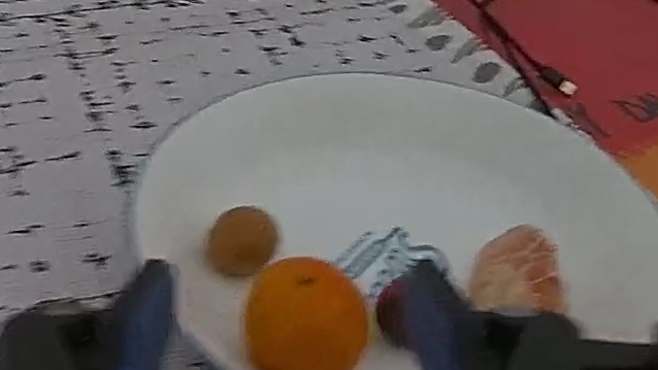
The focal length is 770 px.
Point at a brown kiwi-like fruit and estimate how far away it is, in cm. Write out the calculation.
Position in the image: (240, 245)
Endpoints: (214, 269), (268, 214)
Apparent size = √((268 - 214)² + (269 - 214)²) = 77 px
True size ≈ 2.8 cm
Depth = focal length · true size / apparent size = 770 · 2.8 / 77 = 28.0 cm
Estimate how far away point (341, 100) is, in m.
0.345
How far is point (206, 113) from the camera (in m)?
0.314
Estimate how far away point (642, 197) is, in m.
0.290
